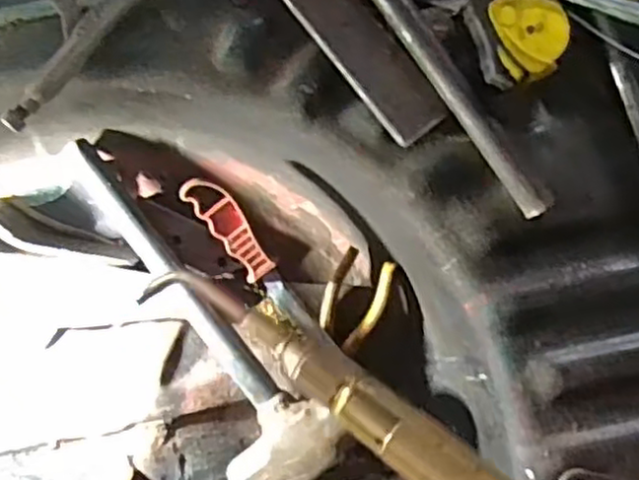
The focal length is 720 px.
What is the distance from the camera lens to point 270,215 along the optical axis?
25.53 inches

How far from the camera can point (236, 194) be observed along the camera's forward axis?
0.654 m

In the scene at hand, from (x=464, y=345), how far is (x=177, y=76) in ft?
0.983

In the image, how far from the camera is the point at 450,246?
1.739 ft

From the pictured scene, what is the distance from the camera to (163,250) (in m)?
0.598

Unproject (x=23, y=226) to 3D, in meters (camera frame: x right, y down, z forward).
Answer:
(-0.255, -0.012, 0.600)

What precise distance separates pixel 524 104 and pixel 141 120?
1.007 ft

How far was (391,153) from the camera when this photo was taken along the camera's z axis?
530 mm

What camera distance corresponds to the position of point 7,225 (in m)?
0.584

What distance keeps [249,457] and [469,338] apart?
199mm

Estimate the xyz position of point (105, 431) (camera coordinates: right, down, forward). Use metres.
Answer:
(-0.180, 0.161, 0.596)

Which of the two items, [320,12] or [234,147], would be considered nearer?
[320,12]

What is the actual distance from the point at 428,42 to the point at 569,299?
0.675 feet

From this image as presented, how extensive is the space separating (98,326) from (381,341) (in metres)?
0.247

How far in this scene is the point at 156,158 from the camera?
0.640m

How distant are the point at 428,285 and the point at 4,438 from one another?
389 mm

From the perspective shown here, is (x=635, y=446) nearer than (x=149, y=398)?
Yes

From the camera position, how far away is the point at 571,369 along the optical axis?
1.694ft

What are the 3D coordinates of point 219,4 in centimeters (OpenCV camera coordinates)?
(-7.5, -17.7, 53.2)

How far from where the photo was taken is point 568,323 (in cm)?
53.1

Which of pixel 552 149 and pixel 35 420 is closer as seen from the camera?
pixel 552 149
